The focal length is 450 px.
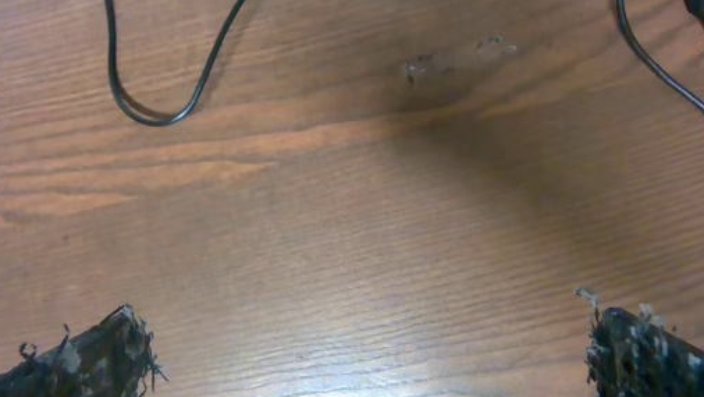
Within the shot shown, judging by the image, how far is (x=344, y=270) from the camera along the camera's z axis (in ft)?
0.988

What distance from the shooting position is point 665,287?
278 millimetres

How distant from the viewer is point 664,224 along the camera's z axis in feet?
0.931

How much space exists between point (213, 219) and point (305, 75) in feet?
0.397

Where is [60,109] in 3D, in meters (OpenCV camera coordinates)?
(-0.222, -0.068, 0.342)

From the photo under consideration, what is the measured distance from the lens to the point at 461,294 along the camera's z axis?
0.291 metres

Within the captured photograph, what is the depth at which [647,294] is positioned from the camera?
0.915 ft

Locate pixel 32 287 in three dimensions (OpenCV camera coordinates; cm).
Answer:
(-22.7, 6.3, 32.2)

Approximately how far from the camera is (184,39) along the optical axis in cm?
34.0

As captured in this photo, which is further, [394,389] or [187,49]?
[187,49]

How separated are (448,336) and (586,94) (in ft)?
0.611

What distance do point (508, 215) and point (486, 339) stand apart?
81mm

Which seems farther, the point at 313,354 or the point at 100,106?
the point at 100,106

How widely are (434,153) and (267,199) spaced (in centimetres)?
11.9

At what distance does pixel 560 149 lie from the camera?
0.298 meters

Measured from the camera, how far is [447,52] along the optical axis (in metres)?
0.316

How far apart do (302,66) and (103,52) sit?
6.21 inches

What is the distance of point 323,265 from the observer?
303 millimetres

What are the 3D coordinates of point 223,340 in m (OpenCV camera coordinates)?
(-0.086, 0.095, 0.303)

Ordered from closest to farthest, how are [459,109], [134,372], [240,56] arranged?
[134,372] < [459,109] < [240,56]

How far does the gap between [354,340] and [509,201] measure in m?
0.137

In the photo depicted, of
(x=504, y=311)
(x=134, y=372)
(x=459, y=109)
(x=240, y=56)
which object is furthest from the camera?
(x=240, y=56)

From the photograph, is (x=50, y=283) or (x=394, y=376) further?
(x=50, y=283)
